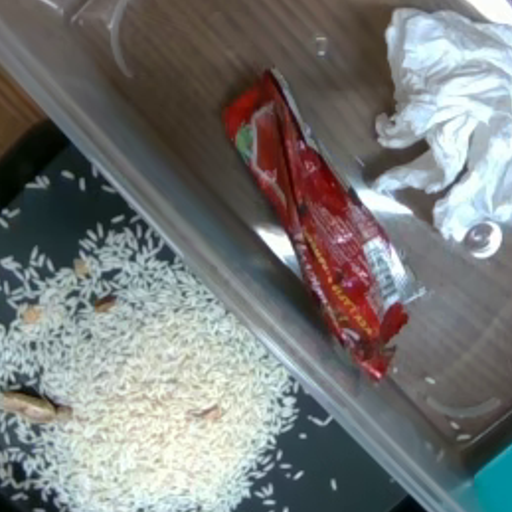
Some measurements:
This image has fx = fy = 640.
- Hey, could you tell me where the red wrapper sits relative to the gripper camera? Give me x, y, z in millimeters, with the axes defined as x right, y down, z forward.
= (45, 15, 290)
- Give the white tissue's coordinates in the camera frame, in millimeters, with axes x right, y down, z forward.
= (98, -50, 246)
